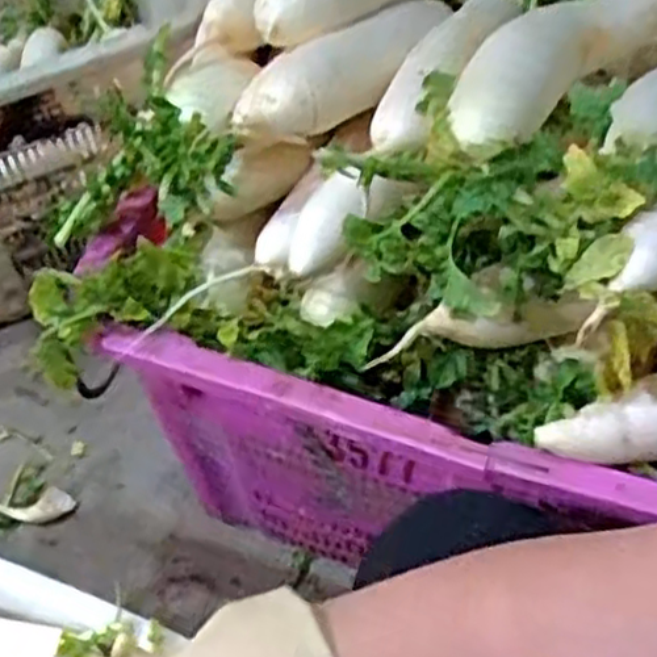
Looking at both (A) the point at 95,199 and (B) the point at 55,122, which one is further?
(B) the point at 55,122

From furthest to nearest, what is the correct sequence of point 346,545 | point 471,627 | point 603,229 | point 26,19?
point 26,19
point 346,545
point 603,229
point 471,627

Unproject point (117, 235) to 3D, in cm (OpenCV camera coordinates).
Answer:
(-16.9, -7.4, 73.5)

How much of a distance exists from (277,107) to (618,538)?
1.211 ft

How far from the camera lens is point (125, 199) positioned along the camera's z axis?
76.8 centimetres

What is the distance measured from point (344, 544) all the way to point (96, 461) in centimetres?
32.5

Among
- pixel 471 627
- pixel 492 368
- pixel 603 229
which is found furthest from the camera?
pixel 492 368

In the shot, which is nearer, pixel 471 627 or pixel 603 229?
pixel 471 627

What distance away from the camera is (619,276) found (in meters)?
0.541

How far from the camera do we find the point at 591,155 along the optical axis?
56.8 centimetres

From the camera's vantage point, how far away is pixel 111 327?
679 mm

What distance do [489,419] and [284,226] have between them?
20.8cm

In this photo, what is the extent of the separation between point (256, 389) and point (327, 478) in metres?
0.135

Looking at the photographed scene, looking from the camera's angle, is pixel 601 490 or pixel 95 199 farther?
pixel 95 199

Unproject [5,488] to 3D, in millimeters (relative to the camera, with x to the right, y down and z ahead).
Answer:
(-347, 172, 994)

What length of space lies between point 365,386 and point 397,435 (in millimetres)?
81

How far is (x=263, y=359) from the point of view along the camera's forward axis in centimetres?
67.2

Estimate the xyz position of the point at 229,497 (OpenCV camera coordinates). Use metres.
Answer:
(-0.095, 0.162, 0.885)

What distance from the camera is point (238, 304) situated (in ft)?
2.356

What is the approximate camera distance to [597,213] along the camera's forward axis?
0.559 metres

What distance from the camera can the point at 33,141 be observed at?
0.941 metres

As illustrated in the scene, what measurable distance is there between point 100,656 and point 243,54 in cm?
47.4

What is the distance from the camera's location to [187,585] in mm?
936
